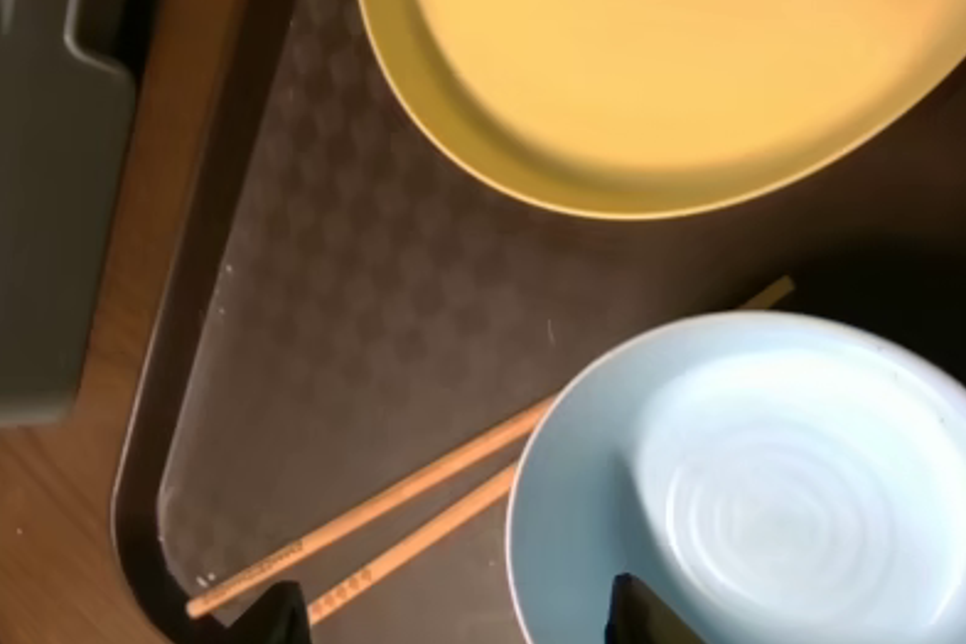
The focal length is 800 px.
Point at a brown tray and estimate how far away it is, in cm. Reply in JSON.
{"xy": [392, 301], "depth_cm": 27.5}
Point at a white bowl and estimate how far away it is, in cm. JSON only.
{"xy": [770, 468], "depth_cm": 21.4}
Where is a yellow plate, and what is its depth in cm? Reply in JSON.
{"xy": [642, 62], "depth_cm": 22.5}
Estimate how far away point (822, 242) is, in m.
0.208
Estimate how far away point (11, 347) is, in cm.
33.6
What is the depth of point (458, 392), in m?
0.266
